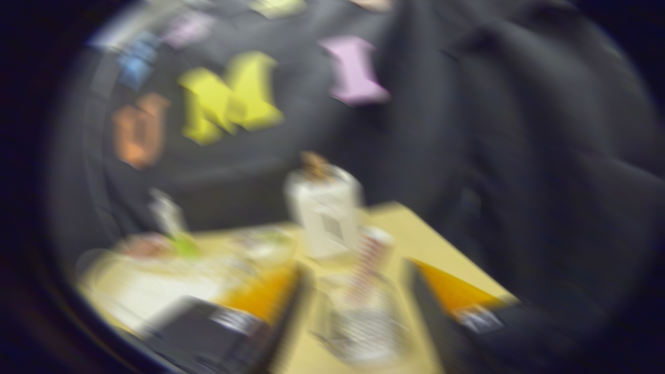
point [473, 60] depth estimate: 46.5 centimetres
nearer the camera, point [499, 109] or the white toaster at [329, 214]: the white toaster at [329, 214]
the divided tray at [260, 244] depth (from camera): 49.6 centimetres
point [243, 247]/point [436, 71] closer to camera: point [243, 247]
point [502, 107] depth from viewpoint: 43.6 centimetres
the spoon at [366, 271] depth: 11.6 centimetres
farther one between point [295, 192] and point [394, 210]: point [394, 210]
